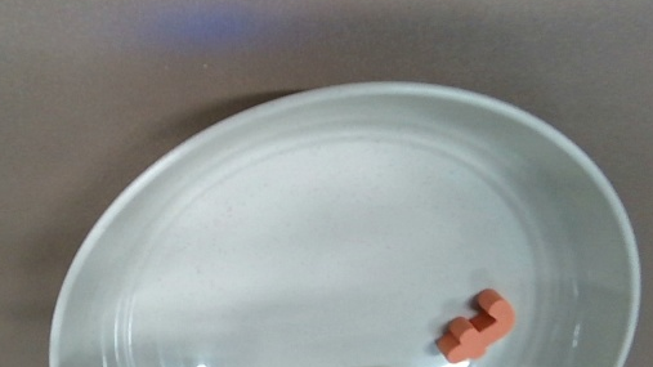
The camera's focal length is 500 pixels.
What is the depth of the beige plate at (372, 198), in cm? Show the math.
Real size ≈ 18.2 cm
Opposite edges: (75, 259), (636, 319)
Size in pixels = sqrt((636 - 75)^2 + (319 - 259)^2) = 564 px
Depth = focal length * real size / size in pixels = 500 * 18.2 / 564 = 16.1 cm
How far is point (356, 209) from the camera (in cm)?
16.4
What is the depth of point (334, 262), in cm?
17.3
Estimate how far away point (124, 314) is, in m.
0.167
